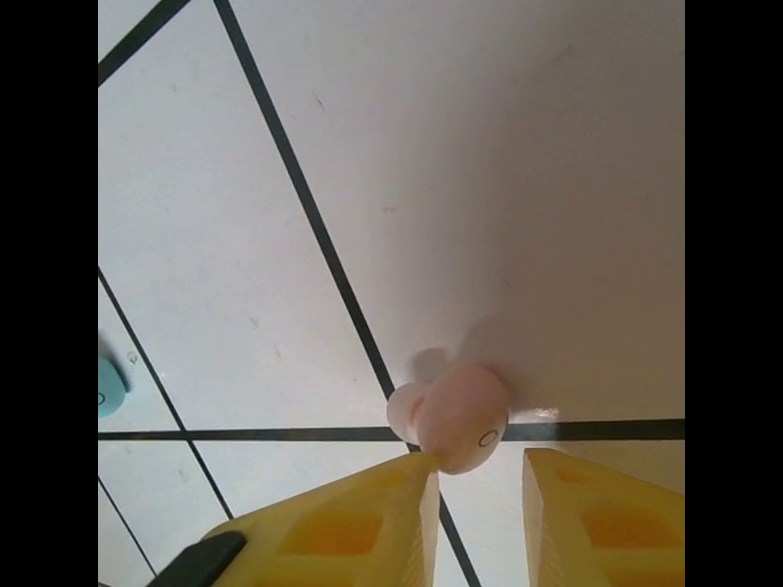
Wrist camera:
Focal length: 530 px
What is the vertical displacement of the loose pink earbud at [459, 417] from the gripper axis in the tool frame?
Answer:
up by 0.009 m
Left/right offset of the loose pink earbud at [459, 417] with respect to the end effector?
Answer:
left by 0.004 m
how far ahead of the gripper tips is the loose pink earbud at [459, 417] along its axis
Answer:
0.005 m
